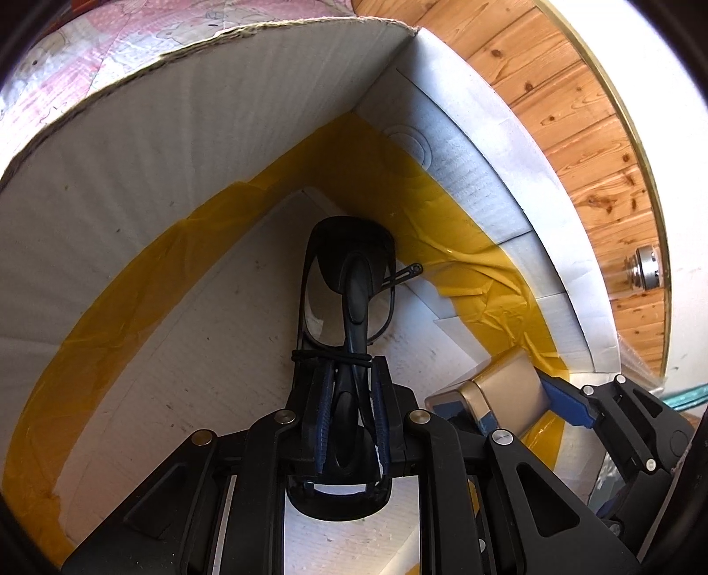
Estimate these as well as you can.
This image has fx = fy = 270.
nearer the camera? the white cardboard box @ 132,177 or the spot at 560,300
The white cardboard box @ 132,177.
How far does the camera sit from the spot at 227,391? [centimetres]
12.1 cm.
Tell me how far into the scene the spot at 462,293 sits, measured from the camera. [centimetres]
15.1 cm.
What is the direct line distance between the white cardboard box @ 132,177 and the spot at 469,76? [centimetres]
9.9 cm.
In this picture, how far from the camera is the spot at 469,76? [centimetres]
6.4 cm.
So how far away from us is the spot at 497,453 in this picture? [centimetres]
5.7 cm.
